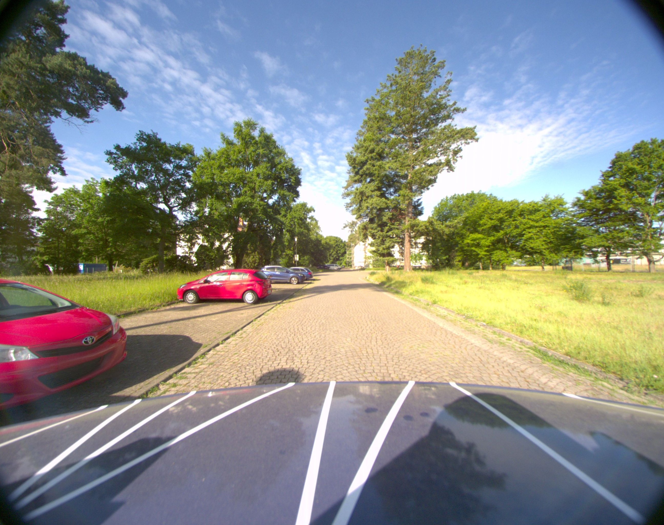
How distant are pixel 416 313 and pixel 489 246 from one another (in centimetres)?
3591

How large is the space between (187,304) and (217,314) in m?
2.32

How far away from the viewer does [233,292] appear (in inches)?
382

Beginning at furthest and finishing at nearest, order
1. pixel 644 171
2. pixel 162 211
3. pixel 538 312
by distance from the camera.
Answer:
pixel 162 211 > pixel 644 171 > pixel 538 312

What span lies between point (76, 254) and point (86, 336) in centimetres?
5210

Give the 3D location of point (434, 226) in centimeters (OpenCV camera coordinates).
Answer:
(1104, -413, 2533)

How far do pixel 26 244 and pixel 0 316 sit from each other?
49.9 metres

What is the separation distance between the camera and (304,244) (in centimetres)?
7805

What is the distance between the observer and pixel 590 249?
22.1 metres

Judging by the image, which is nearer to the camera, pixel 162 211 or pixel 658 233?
pixel 658 233

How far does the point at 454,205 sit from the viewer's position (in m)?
55.9

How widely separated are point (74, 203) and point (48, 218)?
406cm

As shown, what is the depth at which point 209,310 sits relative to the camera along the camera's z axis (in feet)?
29.9

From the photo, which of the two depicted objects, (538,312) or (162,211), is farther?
(162,211)

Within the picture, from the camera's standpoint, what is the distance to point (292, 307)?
31.5 ft

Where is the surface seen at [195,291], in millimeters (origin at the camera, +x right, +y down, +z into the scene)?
(-5751, 1085, 9716)

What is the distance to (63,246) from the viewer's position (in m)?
37.6

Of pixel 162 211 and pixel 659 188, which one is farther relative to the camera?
pixel 162 211

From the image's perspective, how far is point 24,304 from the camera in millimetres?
3485

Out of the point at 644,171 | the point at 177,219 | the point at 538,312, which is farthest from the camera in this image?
the point at 177,219

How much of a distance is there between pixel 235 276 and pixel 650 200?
114ft

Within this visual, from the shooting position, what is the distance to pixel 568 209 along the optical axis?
91.9ft

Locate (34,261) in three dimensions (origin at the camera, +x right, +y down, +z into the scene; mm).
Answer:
(-43270, -471, 33814)
